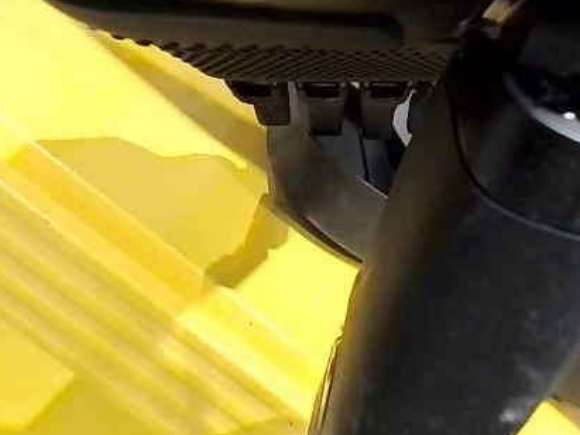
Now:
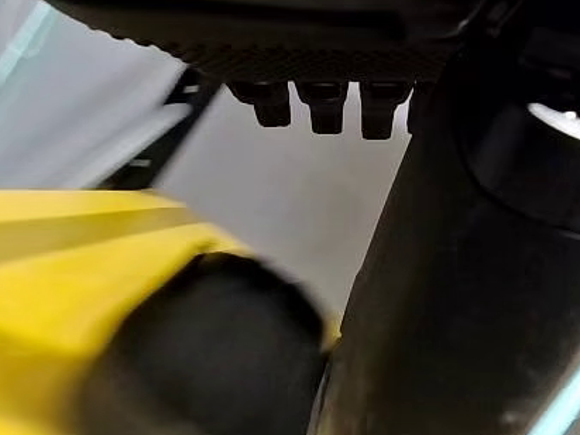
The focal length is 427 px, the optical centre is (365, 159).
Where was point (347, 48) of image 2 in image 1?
on the gripper
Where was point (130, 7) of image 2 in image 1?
on the gripper
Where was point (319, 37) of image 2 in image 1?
on the gripper
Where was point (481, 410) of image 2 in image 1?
on the gripper
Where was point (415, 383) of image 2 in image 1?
on the gripper
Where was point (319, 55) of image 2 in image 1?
on the gripper
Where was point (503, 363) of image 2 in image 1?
on the gripper
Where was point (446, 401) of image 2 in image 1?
on the gripper
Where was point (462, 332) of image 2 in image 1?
on the gripper
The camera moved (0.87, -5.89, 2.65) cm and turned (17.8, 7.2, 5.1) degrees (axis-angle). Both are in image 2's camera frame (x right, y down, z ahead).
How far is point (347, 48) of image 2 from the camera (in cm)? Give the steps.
In image 1: it moves with the camera, so can't triangulate
Depth ~ 6.7 cm
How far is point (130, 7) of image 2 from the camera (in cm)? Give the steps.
In image 1: it moves with the camera, so can't triangulate
Depth ~ 5.8 cm
